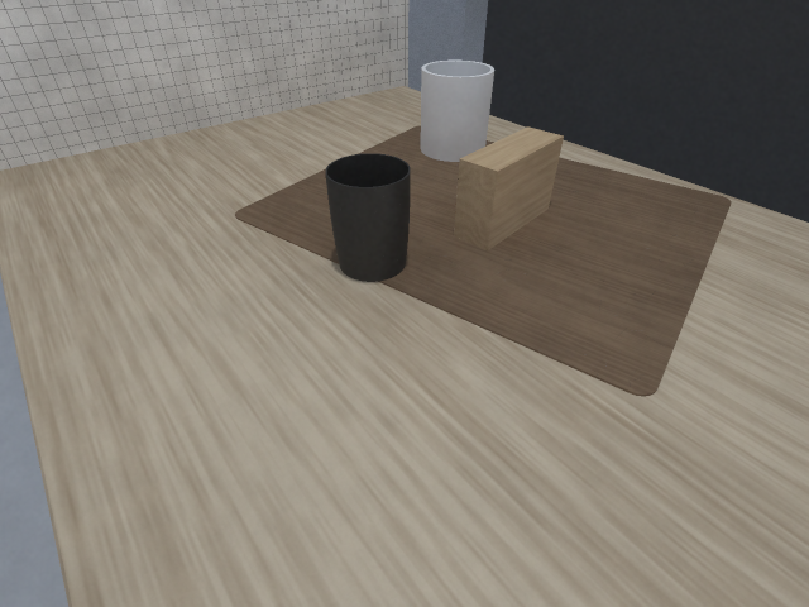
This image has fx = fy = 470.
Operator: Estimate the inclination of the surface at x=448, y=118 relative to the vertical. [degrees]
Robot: 0 degrees
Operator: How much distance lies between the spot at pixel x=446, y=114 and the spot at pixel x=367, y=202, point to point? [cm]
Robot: 29.5 cm
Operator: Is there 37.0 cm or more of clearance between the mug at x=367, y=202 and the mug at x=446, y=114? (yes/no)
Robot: no
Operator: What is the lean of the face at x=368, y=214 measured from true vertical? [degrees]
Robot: 1 degree
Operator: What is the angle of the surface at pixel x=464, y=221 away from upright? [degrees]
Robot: 0 degrees
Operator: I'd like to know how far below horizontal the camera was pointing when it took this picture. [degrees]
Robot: 39 degrees
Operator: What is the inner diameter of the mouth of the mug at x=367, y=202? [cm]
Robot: 6.8 cm
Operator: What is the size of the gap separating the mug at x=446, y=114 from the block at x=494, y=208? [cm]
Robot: 11.9 cm
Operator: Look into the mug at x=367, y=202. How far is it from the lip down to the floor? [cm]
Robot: 8.5 cm
